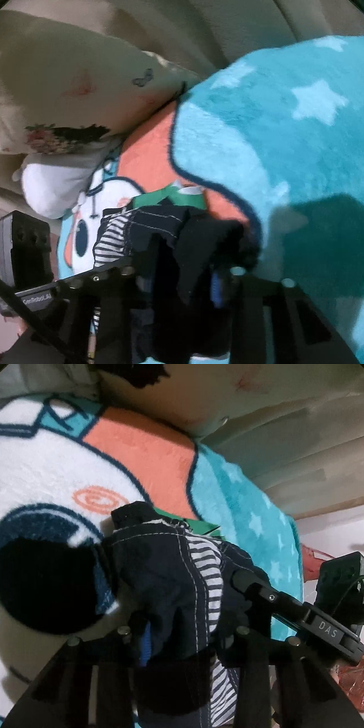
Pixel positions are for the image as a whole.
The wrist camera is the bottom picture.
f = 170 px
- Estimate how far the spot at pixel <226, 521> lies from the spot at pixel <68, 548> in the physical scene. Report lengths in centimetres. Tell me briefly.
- Somewhere around 19.5 cm.
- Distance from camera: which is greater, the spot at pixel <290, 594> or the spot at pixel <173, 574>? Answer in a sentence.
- The spot at pixel <290, 594> lies farther out.
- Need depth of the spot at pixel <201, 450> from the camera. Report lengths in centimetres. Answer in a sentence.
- I'd estimate 22.7 cm.
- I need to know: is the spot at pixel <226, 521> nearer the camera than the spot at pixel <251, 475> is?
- yes
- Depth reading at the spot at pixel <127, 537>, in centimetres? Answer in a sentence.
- Its depth is about 10.5 cm.
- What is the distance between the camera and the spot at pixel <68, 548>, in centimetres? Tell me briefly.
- 10.4 cm from the camera.
